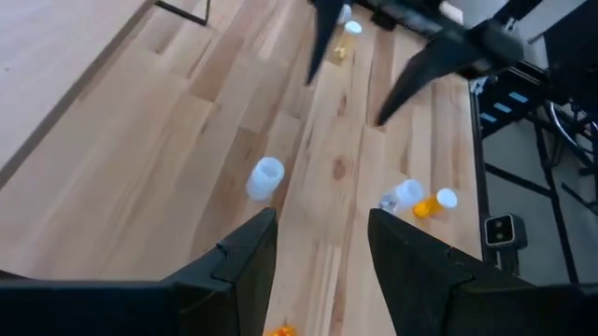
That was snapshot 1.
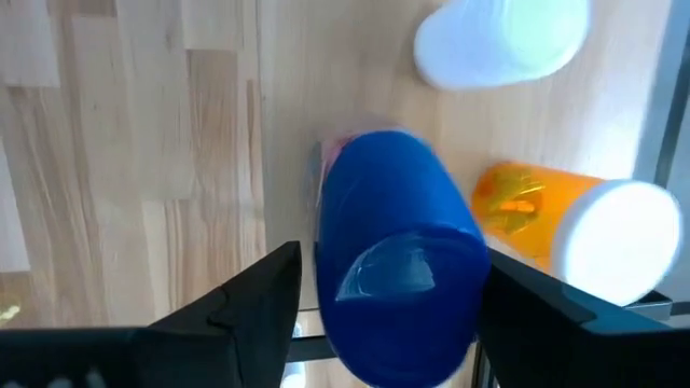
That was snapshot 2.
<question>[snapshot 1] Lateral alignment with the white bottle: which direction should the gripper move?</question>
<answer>right</answer>
